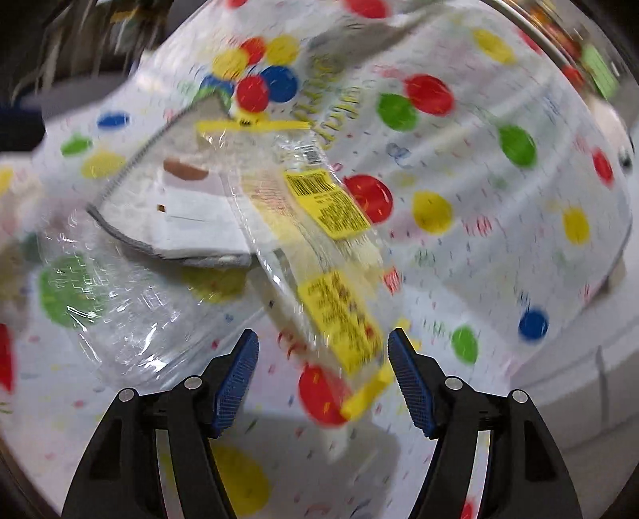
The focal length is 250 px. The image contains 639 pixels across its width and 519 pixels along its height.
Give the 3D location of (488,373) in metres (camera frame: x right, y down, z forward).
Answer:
(0.187, 0.114, 0.214)

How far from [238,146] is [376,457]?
220 mm

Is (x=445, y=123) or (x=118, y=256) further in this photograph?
(x=445, y=123)

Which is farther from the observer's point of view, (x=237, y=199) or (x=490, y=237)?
(x=490, y=237)

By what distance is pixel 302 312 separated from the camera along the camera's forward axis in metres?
0.125

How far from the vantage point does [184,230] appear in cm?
10.3

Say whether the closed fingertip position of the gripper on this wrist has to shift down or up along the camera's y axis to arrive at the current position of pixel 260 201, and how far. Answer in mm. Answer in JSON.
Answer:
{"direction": "up", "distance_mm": 78}

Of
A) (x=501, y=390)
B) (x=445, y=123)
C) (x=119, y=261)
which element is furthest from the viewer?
(x=501, y=390)

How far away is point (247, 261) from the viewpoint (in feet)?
0.404

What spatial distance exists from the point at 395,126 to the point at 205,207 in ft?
0.611

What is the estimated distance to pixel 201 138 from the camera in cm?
13.0

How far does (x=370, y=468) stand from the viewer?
10.8 centimetres

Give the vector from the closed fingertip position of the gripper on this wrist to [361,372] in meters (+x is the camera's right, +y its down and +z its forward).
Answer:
(0.022, 0.022, 0.004)

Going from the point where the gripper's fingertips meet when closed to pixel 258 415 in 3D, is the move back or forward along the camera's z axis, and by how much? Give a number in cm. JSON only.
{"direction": "back", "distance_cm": 2.8}

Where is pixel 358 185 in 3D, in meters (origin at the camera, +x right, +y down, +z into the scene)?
(0.036, -0.084, 0.231)

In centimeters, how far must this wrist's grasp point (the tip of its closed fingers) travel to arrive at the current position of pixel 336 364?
1.6

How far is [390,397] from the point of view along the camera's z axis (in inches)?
5.69

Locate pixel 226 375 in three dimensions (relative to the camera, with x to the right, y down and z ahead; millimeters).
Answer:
(-33, 36, 76)

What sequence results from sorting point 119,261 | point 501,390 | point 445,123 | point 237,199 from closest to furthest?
point 119,261 < point 237,199 < point 445,123 < point 501,390

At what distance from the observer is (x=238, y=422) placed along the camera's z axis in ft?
0.309

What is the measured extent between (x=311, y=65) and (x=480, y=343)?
0.346 m

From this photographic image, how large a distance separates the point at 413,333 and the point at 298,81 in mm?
265

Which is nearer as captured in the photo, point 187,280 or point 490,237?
point 187,280

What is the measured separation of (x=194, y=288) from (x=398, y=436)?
152 millimetres

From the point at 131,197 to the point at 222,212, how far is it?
0.169 feet

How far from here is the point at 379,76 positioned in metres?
0.179

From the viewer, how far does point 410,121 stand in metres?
0.192
